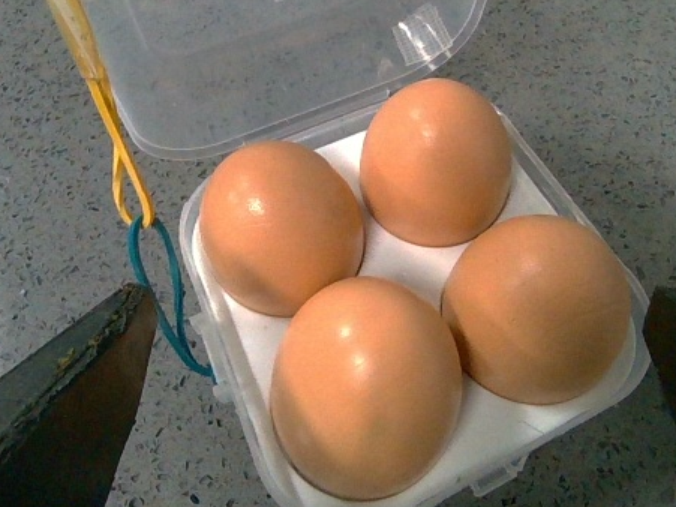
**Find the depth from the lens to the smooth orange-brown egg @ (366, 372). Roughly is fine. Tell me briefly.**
I'd say 4 inches.

